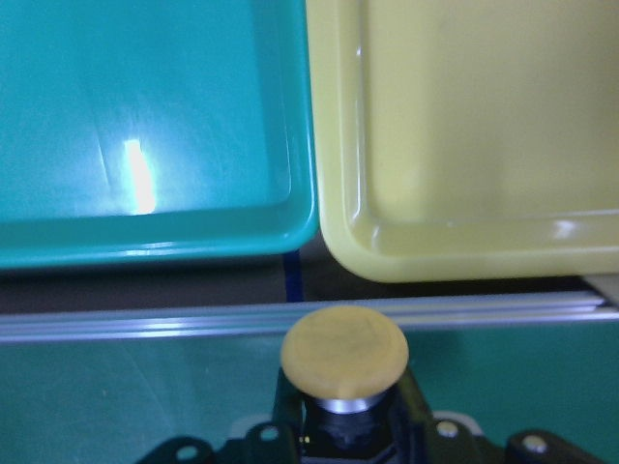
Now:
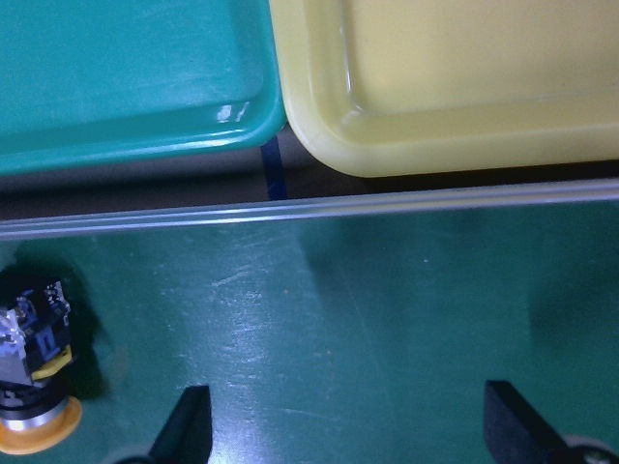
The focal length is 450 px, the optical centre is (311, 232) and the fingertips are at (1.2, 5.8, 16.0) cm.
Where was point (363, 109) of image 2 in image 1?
[375, 220]
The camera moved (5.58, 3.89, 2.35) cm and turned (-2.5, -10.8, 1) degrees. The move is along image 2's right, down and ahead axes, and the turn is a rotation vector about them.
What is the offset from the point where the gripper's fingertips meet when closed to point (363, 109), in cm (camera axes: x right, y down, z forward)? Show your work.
Same point in image 1: (375, 220)
Lens distortion: small
Corrected for the turn = (375, 220) rotated by (2.5, 10.8, -1) degrees = (465, 197)
Shift in x = 465 − 363 = 102 px
Pixels from centre = 465 − 311 = 154 px
Depth = (focal length × move right − pixels from centre × move ahead) / shift = (450 × 5.58 − 154 × 2.35) / 102 = (2511 − 361.9) / 102 = 2149.1 / 102 = 21.1 cm
Right of the camera = (x − centre x) × depth / focal length = (363 − 311) × 21.1 / 450 = 2.4 cm
Down from the camera = (y − centre y) × depth / focal length = (109 − 232) × 21.1 / 450 = -5.8 cm
From the fingertips = (right, down, depth) − fingertips = (2.4, -5.8, 21.1) − (1.2, 5.8, 16.0) = (1.2, -11.6, 5.1) cm
Between the fingers? no
